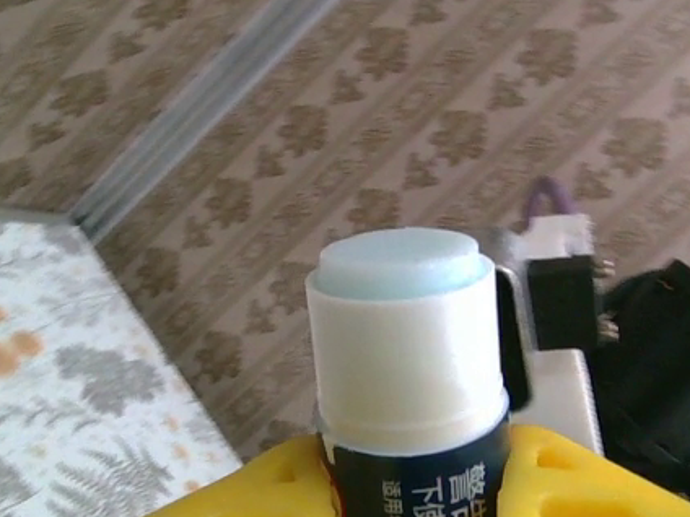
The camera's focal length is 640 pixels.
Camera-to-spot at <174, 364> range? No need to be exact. About 85 centimetres.
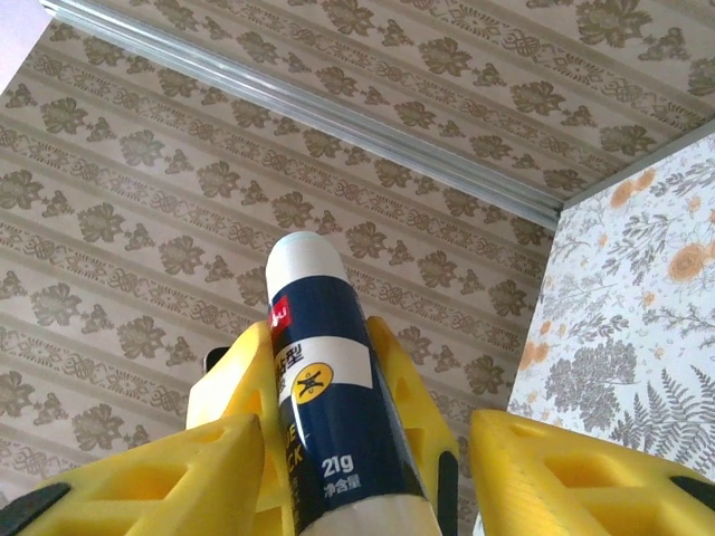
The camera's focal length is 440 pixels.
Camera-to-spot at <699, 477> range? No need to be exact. About 6 centimetres.
